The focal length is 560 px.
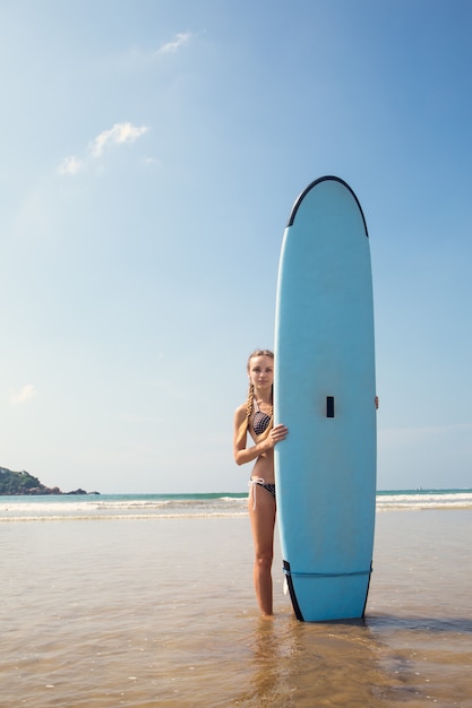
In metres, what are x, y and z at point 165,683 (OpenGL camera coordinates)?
(-0.29, -1.36, -2.34)

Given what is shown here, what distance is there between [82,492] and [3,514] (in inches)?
2075

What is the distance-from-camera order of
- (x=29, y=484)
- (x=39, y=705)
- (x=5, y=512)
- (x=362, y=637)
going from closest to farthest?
(x=39, y=705), (x=362, y=637), (x=5, y=512), (x=29, y=484)

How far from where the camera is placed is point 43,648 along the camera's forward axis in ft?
9.68

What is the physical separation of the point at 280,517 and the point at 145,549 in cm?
439

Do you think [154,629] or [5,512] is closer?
[154,629]

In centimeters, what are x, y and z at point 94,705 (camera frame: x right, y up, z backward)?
(-53, -131, -210)

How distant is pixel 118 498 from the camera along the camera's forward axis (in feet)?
160

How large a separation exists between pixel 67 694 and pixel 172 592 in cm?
235

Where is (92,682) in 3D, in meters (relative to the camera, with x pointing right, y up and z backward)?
(-0.61, -1.39, -2.38)

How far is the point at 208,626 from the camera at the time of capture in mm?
3402

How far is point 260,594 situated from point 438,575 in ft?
6.99

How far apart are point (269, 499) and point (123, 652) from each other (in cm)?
126

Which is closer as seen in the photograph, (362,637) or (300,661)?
(300,661)

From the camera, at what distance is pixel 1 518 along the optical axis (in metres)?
14.8

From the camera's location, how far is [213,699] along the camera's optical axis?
83.8 inches

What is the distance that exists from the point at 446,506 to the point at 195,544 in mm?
13004

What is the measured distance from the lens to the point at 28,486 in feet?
210

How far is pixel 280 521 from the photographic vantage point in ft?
11.7

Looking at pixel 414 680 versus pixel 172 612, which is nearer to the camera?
pixel 414 680

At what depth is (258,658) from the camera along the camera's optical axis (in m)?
2.66

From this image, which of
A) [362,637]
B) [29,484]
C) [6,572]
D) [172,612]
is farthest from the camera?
[29,484]

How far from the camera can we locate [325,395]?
3.68 meters
